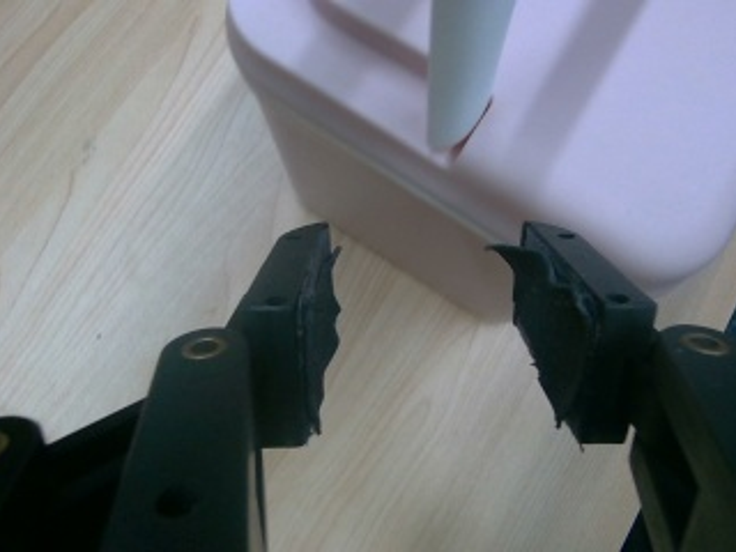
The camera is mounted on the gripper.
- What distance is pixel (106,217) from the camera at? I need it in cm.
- ~27.2 cm
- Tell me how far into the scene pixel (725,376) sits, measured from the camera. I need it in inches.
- ~2.5 in
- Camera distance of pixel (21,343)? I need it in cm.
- ~26.0 cm
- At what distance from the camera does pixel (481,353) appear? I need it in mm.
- ~267 mm
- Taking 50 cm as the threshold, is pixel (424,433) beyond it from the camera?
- no
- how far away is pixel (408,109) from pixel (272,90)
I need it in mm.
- ~41 mm
